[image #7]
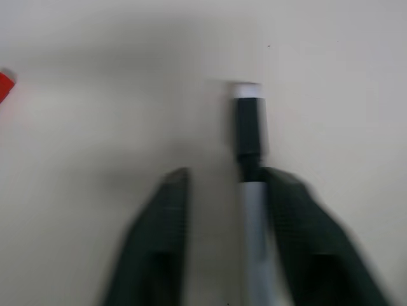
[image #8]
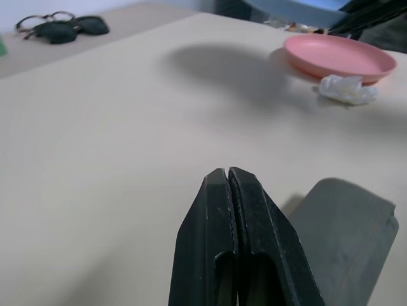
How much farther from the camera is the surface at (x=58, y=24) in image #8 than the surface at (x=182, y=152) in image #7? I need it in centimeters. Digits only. 37.1
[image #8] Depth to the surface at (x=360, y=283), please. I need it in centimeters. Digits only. 13.5
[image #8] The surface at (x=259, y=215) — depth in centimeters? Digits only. 6.7
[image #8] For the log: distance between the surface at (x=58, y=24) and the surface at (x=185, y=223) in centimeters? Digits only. 56.5
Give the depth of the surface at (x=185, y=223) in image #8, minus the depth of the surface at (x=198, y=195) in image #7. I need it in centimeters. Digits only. -3.1
